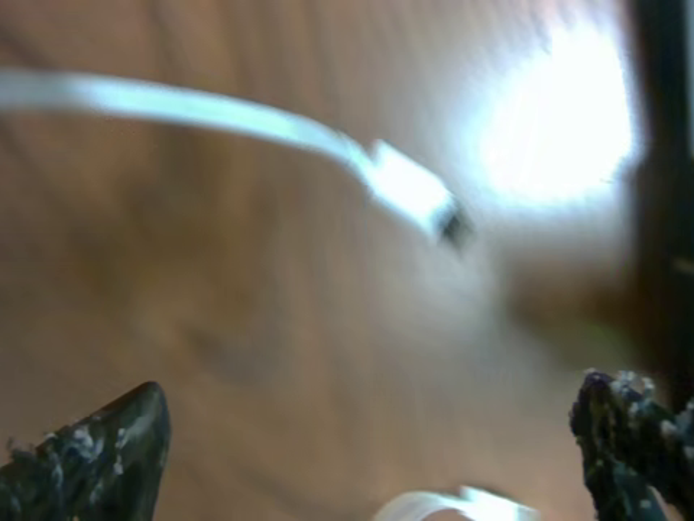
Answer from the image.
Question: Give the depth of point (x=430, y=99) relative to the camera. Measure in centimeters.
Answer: Depth: 17.4 cm.

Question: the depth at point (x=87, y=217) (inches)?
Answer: I'd estimate 6.7 in.

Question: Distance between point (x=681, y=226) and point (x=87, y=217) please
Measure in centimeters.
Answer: Just about 24.4 cm.

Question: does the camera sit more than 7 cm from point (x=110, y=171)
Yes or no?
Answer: Yes.

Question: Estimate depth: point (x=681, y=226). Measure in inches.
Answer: 8.0 in, roughly.

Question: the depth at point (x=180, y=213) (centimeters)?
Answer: That's 17.4 cm.

